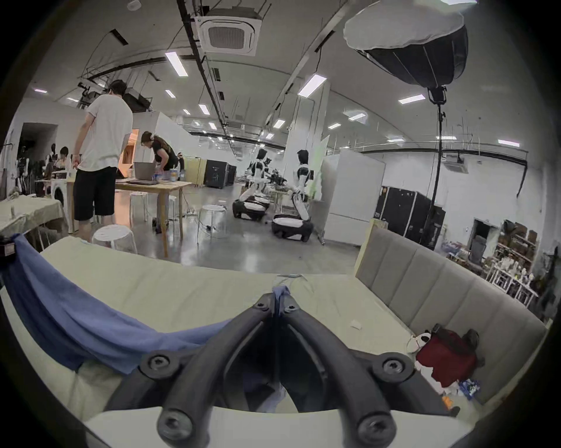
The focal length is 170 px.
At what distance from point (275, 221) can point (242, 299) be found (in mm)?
2213

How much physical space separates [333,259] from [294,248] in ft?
2.018

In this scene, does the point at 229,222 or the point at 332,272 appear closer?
the point at 332,272

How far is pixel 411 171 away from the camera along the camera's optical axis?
5027 millimetres

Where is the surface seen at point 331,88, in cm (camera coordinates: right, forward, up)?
(188.8, 468.7, 506.9)

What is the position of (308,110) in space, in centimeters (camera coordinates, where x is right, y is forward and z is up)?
(99.2, 492.2, 397.7)

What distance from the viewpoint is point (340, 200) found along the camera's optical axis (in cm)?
282.7

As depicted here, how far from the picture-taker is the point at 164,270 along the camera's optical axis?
24.64 inches

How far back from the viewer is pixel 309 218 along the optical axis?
2.909m

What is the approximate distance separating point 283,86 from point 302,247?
5.913 meters

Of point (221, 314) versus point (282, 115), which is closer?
point (221, 314)

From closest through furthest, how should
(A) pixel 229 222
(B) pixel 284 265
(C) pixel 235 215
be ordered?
(B) pixel 284 265, (A) pixel 229 222, (C) pixel 235 215

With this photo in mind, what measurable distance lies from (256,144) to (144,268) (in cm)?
762.8

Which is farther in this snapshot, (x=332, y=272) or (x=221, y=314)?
(x=332, y=272)

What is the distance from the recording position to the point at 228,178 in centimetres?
741.8

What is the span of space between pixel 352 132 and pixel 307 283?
7861mm

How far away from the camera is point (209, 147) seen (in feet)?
22.622

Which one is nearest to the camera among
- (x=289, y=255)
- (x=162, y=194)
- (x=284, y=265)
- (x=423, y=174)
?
(x=162, y=194)

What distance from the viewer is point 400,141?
5.643 meters

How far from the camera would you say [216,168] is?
7.025 meters

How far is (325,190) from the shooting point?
3.152 m

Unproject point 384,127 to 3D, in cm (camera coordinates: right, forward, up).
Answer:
(474.1, 582.4, 446.2)

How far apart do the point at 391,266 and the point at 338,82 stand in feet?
20.591
